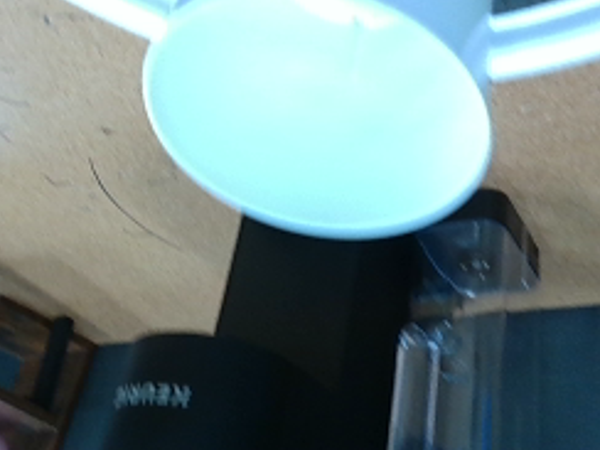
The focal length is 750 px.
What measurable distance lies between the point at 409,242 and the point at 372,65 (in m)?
0.421

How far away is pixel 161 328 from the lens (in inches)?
39.14

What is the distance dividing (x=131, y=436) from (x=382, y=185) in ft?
0.931

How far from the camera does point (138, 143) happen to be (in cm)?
63.6

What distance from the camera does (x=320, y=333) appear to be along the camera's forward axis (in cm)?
52.4

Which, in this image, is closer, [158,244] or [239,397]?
[239,397]

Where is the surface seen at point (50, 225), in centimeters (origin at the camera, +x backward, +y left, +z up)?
(-79.7, 26.5, 0.0)

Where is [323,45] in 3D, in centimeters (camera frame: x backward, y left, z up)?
(-21.0, -0.6, 5.0)

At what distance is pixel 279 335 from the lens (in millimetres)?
543

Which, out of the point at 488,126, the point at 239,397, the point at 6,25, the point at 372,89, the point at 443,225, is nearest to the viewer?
the point at 488,126

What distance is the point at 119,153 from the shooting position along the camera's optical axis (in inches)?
25.77

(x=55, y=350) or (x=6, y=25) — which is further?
(x=55, y=350)

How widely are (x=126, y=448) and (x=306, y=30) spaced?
284 millimetres

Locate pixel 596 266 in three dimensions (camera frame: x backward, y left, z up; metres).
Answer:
(-0.671, -0.261, -0.037)

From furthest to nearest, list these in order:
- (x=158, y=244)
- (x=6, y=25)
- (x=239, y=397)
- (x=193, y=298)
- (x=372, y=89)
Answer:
(x=193, y=298), (x=158, y=244), (x=6, y=25), (x=239, y=397), (x=372, y=89)

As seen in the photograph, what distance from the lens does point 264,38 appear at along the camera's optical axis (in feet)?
0.644

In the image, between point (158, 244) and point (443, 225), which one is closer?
point (443, 225)

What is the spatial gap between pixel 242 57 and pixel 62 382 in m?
0.985

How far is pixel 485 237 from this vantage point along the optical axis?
1.954 ft

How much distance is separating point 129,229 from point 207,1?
65.9 cm

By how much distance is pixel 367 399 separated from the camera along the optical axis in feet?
1.703

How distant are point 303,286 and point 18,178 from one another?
0.336m

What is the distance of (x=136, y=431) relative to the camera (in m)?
0.414
